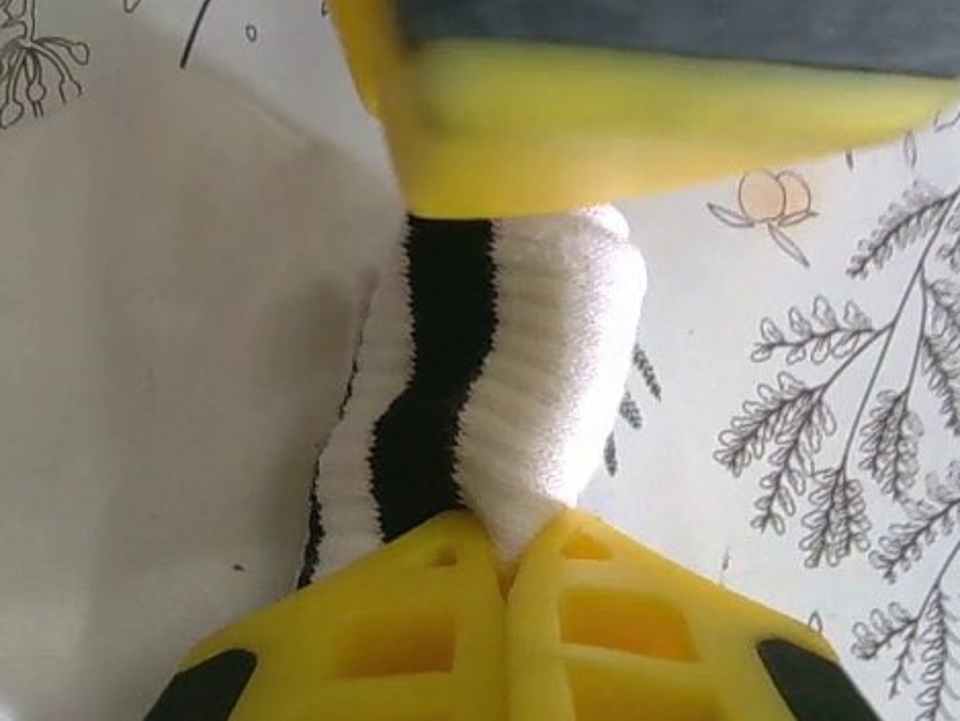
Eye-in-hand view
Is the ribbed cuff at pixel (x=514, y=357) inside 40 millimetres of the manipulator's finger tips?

Yes.

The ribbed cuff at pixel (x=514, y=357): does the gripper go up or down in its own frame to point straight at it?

Up.

